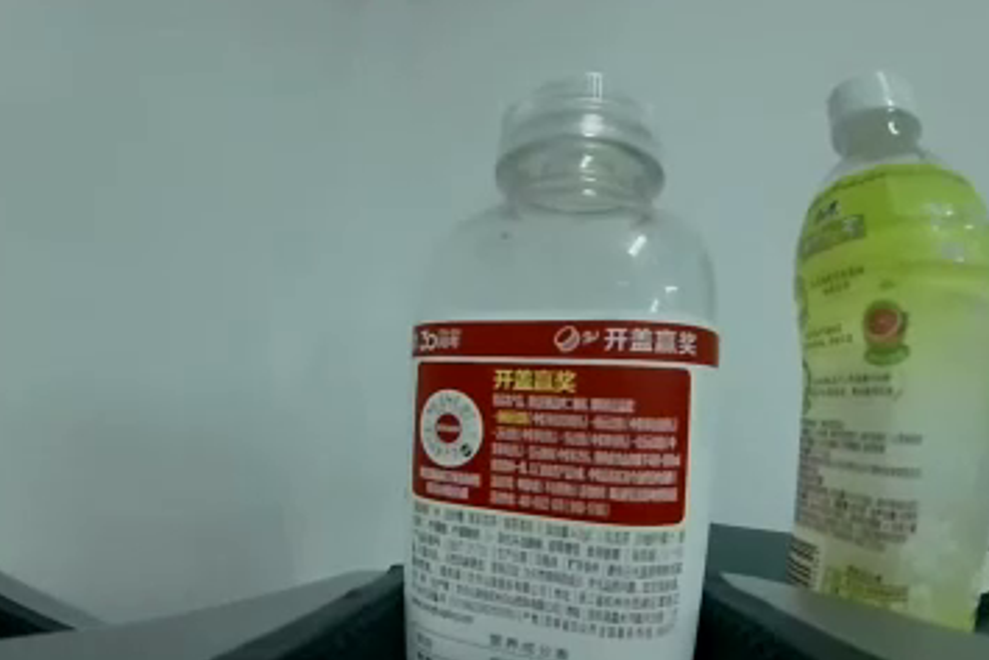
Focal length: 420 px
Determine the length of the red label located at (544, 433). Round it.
Somewhere around 0.05 m.

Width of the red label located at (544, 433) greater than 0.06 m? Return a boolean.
False

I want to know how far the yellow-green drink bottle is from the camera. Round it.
The camera is 0.08 m from the yellow-green drink bottle.

